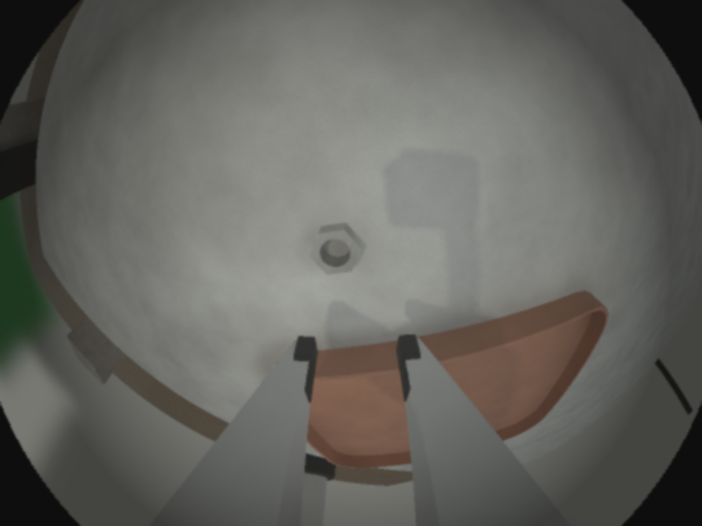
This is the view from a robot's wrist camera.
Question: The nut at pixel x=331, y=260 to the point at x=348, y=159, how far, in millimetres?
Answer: 45mm

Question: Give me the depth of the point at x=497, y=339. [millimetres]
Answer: 111mm

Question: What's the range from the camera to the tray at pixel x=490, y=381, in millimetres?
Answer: 153mm

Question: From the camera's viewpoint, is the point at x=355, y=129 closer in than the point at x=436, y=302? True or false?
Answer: true

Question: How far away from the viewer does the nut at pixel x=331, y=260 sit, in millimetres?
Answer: 105mm

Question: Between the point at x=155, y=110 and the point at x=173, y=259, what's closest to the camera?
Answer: the point at x=155, y=110

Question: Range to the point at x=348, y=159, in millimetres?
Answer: 89mm

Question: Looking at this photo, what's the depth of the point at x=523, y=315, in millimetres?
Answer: 118mm

